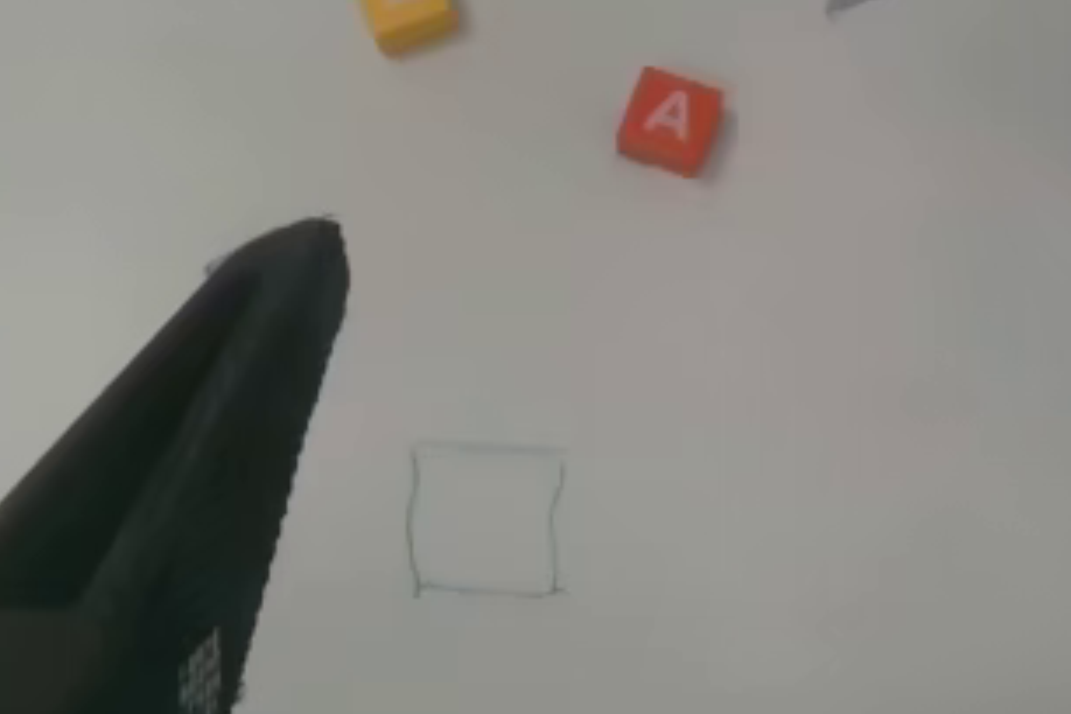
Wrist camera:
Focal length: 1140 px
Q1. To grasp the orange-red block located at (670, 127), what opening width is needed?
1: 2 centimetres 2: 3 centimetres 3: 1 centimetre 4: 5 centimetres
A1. 2

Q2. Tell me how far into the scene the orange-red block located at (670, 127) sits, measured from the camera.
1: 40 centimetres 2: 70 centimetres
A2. 1

